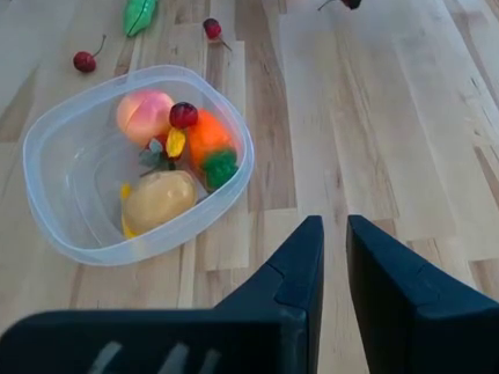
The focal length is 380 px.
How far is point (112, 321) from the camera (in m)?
0.035
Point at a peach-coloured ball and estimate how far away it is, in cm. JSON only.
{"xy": [142, 111], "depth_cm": 33.2}
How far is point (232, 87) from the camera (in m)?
0.414
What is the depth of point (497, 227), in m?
0.322
